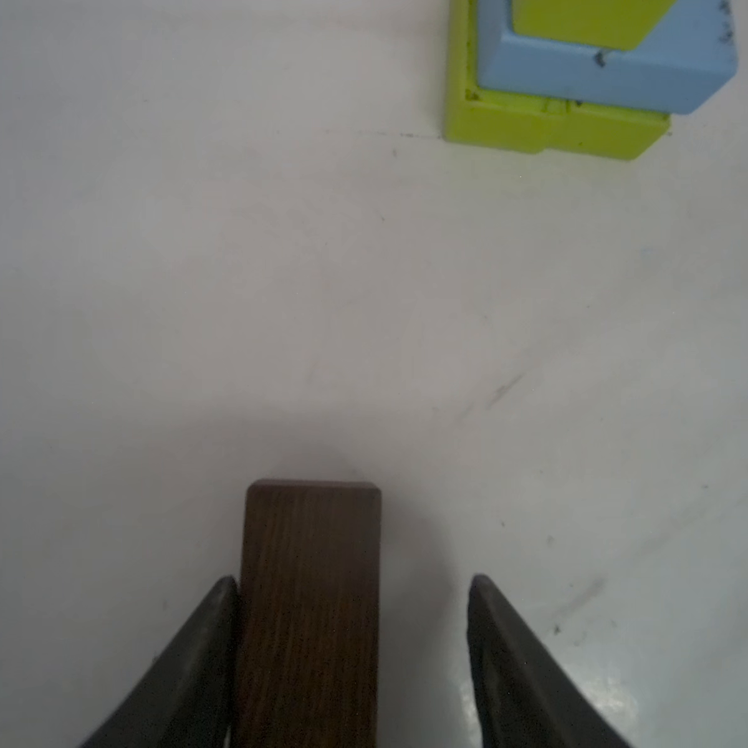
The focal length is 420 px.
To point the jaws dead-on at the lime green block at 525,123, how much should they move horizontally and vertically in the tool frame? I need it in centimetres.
4.8 to the right, 9.1 up

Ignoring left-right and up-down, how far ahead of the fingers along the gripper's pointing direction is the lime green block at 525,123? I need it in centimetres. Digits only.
6.9

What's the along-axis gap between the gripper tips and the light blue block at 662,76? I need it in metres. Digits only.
0.060

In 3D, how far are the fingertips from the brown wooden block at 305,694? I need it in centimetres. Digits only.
2.2

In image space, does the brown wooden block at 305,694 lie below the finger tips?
yes

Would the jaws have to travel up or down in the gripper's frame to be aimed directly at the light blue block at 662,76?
up

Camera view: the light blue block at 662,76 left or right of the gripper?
right

